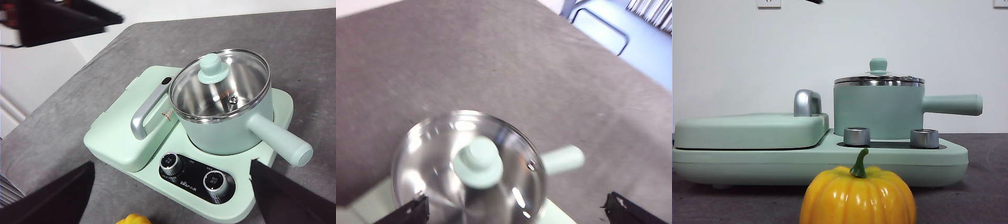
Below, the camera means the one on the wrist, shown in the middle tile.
**how far ahead of the gripper tips is the lid @ (479,163) along its axis
1. 24.1 cm
2. 6.5 cm
3. 12.5 cm
4. 3.4 cm**
3.

**How much lateral travel brings the tool tip in line with the lid @ (479,163)?
1. 3.7 cm right
2. 3.7 cm left**
2.

